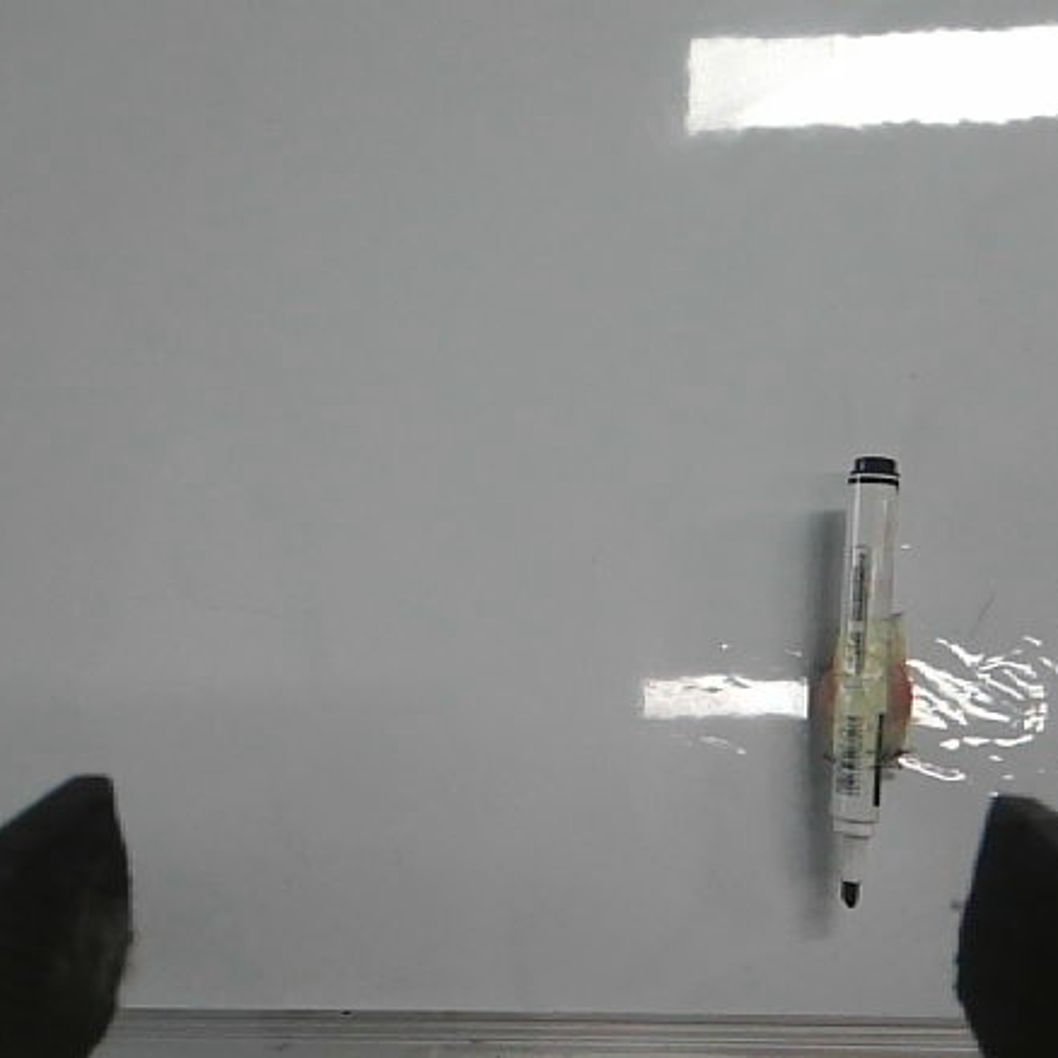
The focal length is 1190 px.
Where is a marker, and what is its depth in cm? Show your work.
Pixel: (868, 629)
Opposite edges: (865, 457), (865, 856)
Apparent size = 856 - 457 = 399 px
Real size ≈ 12.2 cm
Depth = focal length × real size / apparent size = 1190 × 12.2 / 399 = 36.4 cm
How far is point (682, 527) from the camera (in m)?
0.398
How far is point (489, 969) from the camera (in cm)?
37.6
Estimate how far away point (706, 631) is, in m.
0.392
